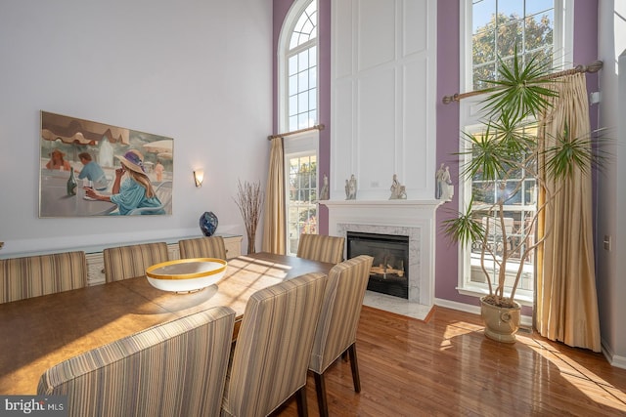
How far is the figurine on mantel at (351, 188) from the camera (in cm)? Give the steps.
Edges: (351, 174), (351, 200)
True size ≈ 36.6 cm
Size in the image = 200 - 174 = 26 px
Focal length ≈ 260 px
Depth = focal length × true size / size in the image = 260 × 36.6 / 26 = 366.0 cm
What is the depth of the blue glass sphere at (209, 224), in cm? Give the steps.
Edges: (208, 211), (208, 236)
True size ≈ 36.5 cm
Size in the image = 236 - 211 = 25 px
Depth = focal length × true size / size in the image = 260 × 36.5 / 25 = 379.6 cm
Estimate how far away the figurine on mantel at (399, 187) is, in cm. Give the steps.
Edges: (394, 173), (394, 199)
True size ≈ 33.5 cm
Size in the image = 199 - 173 = 26 px
Depth = focal length × true size / size in the image = 260 × 33.5 / 26 = 335.0 cm
